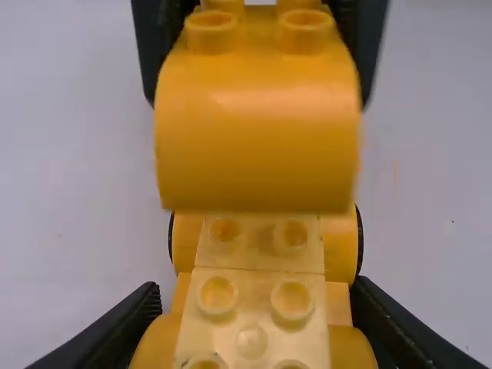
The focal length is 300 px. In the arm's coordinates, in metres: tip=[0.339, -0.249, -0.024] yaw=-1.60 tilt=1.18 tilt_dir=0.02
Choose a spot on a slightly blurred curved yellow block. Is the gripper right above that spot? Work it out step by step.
Slightly blurred curved yellow block: pixel (257, 147)
Going straight down, the gripper lands at: (254, 296)
Error right in the picture ≈ 0.008 m
Error up in the picture ≈ -0.001 m
Picture right, in the arm's axes = (cos(yaw), sin(yaw)) = (cos(-1.60), sin(-1.60)) = (-0.029, -1.000)
Picture up, in the arm's axes = (-sin(yaw), cos(yaw)) = (1.000, -0.029)
Move = error right · picture right + error up · picture up = 0.008 · (-0.029, -1.000) + (-0.001) · (1.000, -0.029) = (-0.001, -0.008) m
New position = tip + move = (0.339, -0.249) + (-0.001, -0.008) = (0.338, -0.257) m
Length of the move = √((-0.001)² + (-0.008)²) = 0.008 m
Lined up (within 0.02 m)? 0.008 < 0.02, so yes
